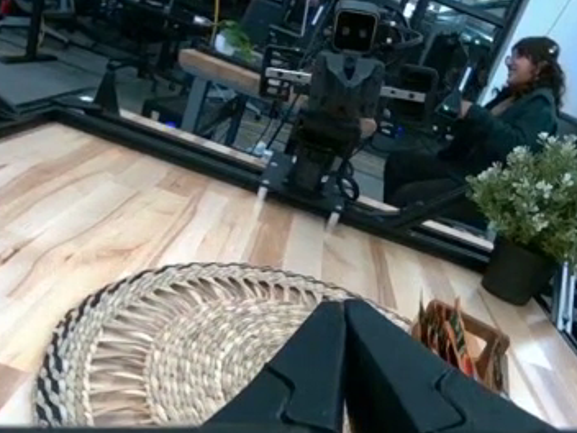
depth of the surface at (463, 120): 2454 mm.
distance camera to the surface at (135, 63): 4698 mm.
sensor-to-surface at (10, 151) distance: 605 mm.
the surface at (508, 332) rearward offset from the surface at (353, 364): 526 mm.
